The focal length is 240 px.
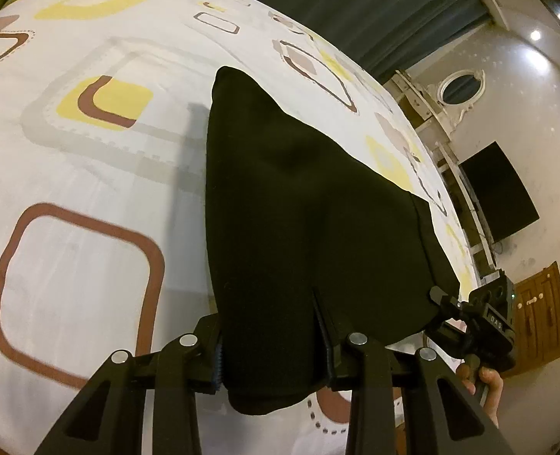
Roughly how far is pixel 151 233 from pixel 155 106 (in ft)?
0.436

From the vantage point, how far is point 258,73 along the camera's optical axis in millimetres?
323

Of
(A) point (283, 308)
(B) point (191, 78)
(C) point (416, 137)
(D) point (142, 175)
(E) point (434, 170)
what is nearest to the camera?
(A) point (283, 308)

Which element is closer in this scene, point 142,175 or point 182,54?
point 142,175

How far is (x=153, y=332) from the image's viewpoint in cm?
10.8

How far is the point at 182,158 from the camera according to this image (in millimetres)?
173

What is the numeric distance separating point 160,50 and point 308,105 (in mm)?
253

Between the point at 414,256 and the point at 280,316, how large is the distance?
182 mm

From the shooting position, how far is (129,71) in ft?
0.579

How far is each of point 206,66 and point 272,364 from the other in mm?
338

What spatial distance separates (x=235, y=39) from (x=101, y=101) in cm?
34.4

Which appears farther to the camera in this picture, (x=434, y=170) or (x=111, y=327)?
(x=434, y=170)

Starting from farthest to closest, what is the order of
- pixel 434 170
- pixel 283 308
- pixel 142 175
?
1. pixel 434 170
2. pixel 142 175
3. pixel 283 308

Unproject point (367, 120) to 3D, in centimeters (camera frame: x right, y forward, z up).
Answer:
(24.0, 56.4, 29.3)

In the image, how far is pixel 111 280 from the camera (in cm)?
10.5

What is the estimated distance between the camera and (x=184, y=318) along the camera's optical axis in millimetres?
123

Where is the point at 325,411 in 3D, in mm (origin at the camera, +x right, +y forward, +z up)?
(37, 140, -142)

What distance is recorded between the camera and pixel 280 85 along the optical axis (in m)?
0.345

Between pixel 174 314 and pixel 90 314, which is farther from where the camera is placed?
pixel 174 314

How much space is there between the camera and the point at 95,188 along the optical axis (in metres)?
0.119

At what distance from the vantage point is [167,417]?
3.9cm

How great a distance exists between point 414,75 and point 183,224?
140.63 inches

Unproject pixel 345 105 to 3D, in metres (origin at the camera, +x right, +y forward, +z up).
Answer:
(0.159, 0.500, 0.295)
